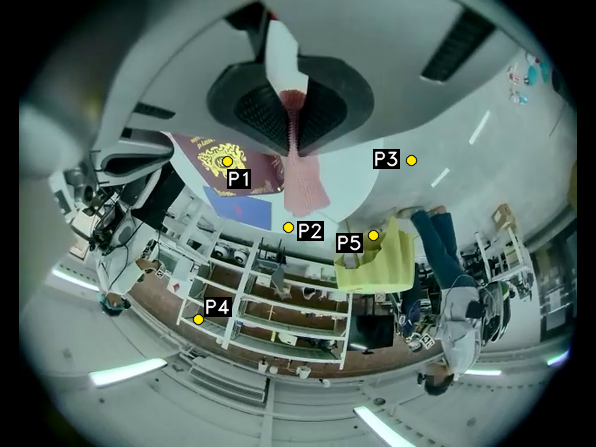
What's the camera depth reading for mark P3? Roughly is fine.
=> ~75cm
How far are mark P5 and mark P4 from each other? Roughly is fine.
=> ~324cm
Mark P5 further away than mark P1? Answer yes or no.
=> yes
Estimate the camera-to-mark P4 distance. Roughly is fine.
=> ~185cm
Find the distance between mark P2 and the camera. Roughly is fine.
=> ~41cm
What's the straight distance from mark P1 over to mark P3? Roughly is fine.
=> ~118cm
